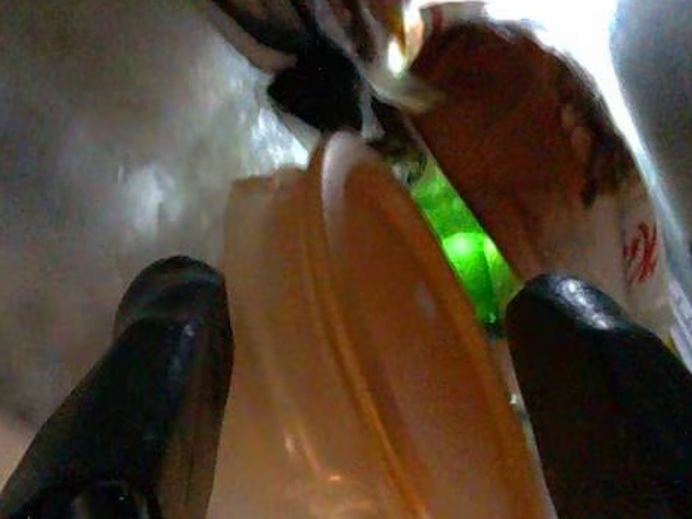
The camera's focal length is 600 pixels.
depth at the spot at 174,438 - 0.063 meters
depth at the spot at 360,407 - 0.101 meters
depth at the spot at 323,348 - 0.101 meters
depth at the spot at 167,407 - 0.063 meters
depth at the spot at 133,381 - 0.064 meters
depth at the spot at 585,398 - 0.073 meters
